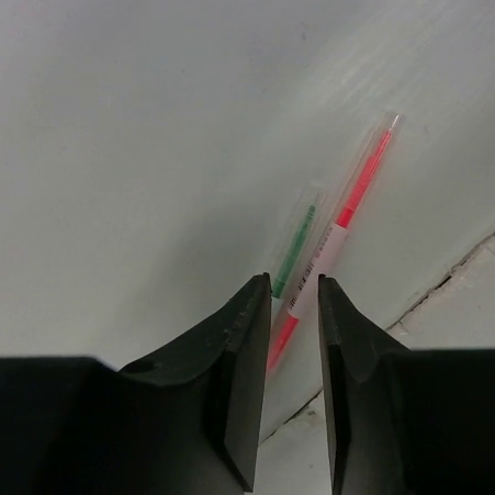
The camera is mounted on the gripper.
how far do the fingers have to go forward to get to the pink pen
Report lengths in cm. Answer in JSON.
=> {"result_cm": 3.6}
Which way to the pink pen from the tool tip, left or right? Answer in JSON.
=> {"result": "right"}
